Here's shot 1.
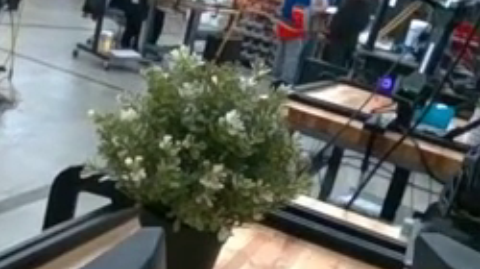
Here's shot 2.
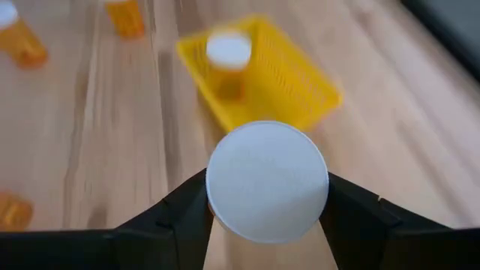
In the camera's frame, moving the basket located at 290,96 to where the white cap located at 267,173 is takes 4.6 cm left, 5.9 cm down and 20.5 cm back.
